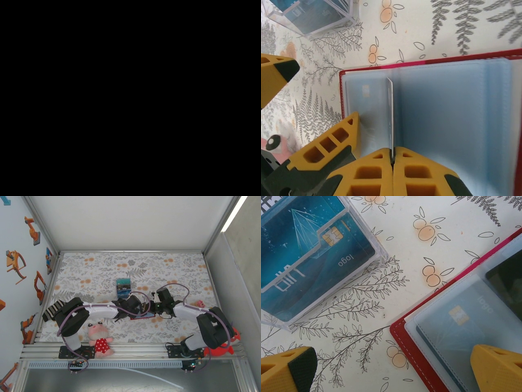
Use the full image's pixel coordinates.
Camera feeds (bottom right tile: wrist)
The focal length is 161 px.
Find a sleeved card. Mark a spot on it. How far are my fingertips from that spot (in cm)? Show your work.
Where the fingertips would meet: pixel (393, 354), depth ≈ 9.3 cm
Sleeved card: pixel (459, 318), depth ≈ 10.1 cm
Forward = object depth - fingertip depth = 10.1 - 9.3 = 0.8 cm
Right of the fingertips ≈ 4.2 cm
Down from the fingertips ≈ -1.9 cm
Total distance = sqrt(forward^2 + right^2 + down^2) = sqrt(0.8^2 + 4.2^2 + (-1.9)^2) = 4.7 cm
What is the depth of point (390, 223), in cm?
13.0
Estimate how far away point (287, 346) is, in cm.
13.6
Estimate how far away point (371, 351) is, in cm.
11.9
